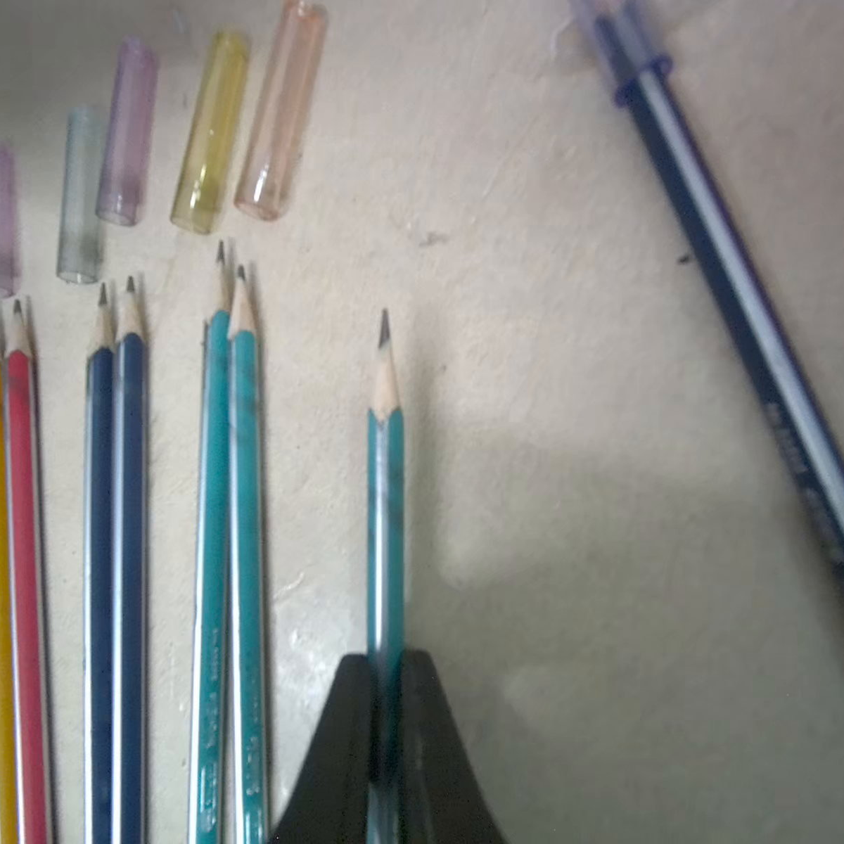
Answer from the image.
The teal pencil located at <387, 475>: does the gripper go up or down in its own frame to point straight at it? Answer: up
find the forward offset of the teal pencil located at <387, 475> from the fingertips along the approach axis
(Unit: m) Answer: 0.023
